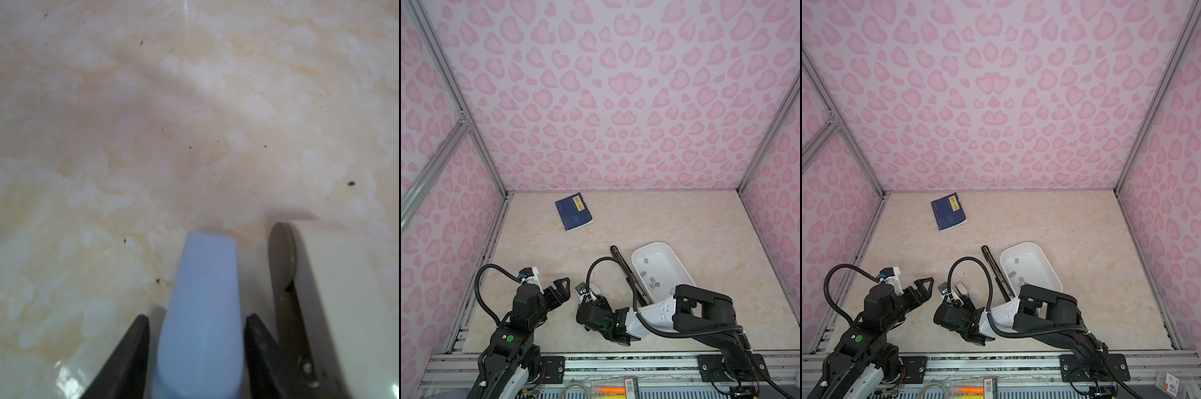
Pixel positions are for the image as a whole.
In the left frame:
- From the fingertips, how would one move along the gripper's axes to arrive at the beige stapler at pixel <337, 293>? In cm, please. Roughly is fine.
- 5 cm to the right, 3 cm up and 1 cm back.
